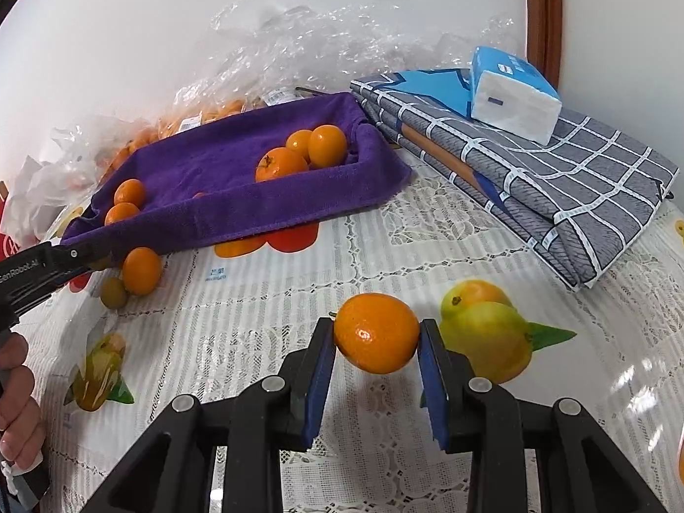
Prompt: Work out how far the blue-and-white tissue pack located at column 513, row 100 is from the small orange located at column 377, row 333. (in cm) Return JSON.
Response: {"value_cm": 25.8}

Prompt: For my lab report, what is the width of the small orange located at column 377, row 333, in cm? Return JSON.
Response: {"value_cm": 3.1}

